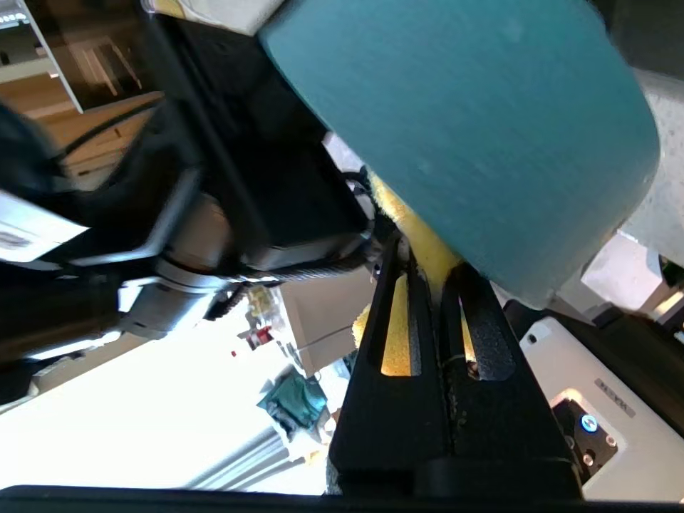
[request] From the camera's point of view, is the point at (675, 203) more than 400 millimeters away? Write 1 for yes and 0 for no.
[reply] 0
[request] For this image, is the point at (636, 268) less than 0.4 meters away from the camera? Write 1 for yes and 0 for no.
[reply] 0
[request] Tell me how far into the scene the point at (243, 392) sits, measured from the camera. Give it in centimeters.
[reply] 386.6 centimeters
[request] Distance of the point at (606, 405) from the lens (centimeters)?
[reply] 38.2 centimeters
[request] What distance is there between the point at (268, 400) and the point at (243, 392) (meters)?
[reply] 0.228 meters
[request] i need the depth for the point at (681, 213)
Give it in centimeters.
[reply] 25.8 centimeters
